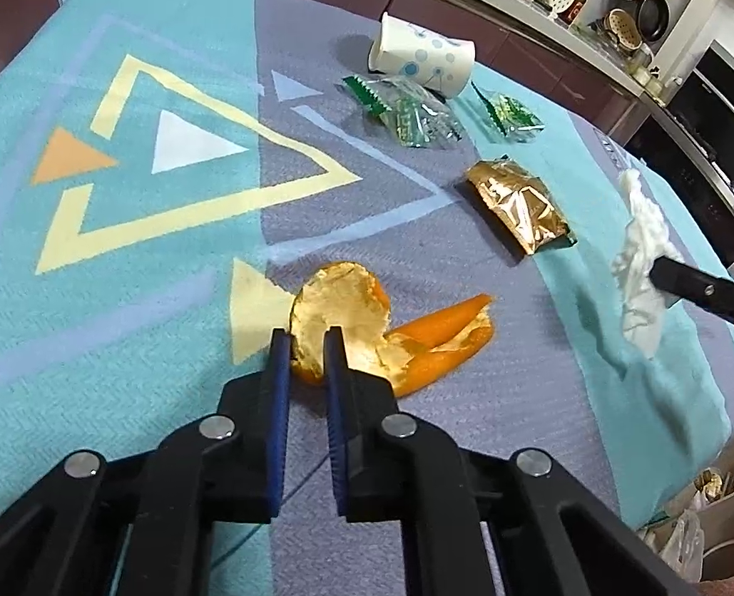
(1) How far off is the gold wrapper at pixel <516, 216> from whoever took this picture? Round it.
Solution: 25 centimetres
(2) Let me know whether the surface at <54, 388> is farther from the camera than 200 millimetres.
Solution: Nope
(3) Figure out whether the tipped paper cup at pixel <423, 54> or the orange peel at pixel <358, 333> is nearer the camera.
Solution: The orange peel
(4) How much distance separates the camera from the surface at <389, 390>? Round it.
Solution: 10 centimetres
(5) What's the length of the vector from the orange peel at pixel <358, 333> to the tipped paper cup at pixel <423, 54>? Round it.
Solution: 25 centimetres
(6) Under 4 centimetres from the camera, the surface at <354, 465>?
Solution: Nope
